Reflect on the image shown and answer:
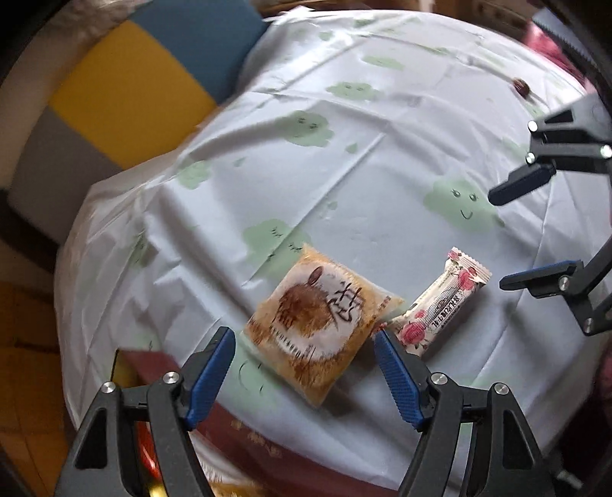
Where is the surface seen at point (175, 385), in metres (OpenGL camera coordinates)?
(-0.045, -0.041, -0.066)

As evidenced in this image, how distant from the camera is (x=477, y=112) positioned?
15.9 centimetres

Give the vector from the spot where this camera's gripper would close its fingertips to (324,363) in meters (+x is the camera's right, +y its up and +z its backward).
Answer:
(0.011, -0.018, 0.010)

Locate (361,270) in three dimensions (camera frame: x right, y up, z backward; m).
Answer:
(0.037, -0.002, -0.150)

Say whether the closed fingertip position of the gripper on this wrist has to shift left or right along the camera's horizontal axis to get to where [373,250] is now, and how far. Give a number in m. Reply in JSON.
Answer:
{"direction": "right", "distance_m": 0.047}

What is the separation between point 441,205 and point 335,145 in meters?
0.105

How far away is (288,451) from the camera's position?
4.77 inches

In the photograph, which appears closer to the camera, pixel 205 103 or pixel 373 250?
pixel 373 250

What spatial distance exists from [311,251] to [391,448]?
14.0 centimetres

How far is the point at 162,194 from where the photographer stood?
0.215 meters

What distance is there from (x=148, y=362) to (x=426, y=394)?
183 millimetres

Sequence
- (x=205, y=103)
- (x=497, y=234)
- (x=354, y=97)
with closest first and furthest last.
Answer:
(x=497, y=234) → (x=354, y=97) → (x=205, y=103)

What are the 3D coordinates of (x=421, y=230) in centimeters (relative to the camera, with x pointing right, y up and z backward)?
(8.0, 2.5, -14.6)

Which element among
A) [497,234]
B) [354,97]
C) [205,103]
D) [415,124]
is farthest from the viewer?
[205,103]

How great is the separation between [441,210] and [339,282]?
9.5 cm

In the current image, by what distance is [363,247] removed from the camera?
154 millimetres

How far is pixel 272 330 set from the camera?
13.8 cm

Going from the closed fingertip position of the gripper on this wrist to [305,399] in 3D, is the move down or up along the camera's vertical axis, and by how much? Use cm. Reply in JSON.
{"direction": "down", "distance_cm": 5.1}

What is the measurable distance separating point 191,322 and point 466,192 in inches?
9.55

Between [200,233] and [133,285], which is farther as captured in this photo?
[133,285]

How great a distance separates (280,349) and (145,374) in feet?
0.334

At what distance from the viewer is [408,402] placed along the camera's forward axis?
0.223 ft

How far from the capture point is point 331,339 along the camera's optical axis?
0.122 metres

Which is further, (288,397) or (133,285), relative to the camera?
(133,285)

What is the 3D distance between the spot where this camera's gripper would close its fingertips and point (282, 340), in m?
0.016

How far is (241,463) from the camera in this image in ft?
0.292

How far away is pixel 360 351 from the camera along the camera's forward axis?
132 mm
